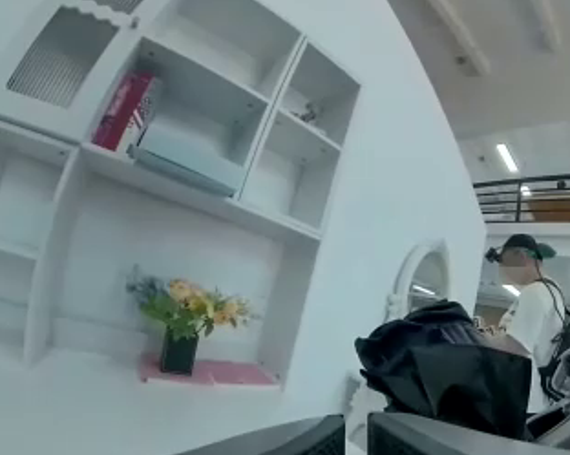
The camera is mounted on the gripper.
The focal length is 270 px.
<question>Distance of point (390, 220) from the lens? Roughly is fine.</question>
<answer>~137 cm</answer>
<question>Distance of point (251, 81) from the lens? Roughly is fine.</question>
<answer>~103 cm</answer>
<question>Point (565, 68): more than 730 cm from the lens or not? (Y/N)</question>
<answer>N</answer>
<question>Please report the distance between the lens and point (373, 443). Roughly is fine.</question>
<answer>~8 cm</answer>
